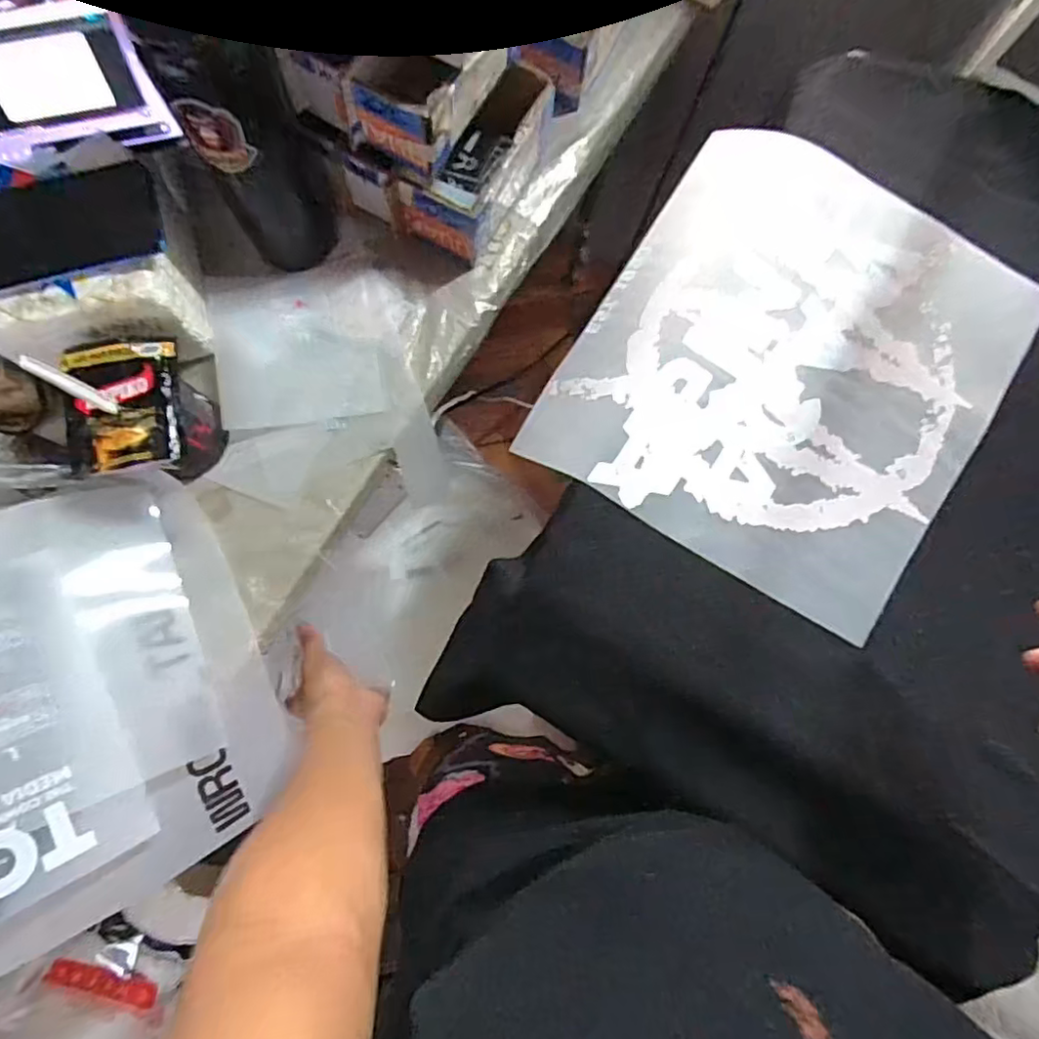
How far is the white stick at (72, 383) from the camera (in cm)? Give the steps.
Opposite edges: (17, 356), (118, 413)
Physical size: about 8.0 cm
Size in the image = sqrt((118 - 17)^2 + (413 - 356)^2) = 116 px
Focal length: about 610 px
Depth = focal length * physical size / size in the image = 610 * 8.0 / 116 = 42.1 cm
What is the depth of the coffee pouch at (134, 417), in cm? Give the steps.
Opposite edges: (122, 341), (122, 470)
Physical size: about 10.0 cm
Size in the image = 470 - 341 = 129 px
Depth = focal length * physical size / size in the image = 610 * 10.0 / 129 = 47.3 cm
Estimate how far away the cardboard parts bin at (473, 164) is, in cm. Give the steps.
Opposite edges: (539, 73), (422, 240)
Physical size: about 19.3 cm
Size in the image = sqrt((539 - 422)^2 + (240 - 73)^2) = 204 px
Depth = focal length * physical size / size in the image = 610 * 19.3 / 204 = 57.7 cm
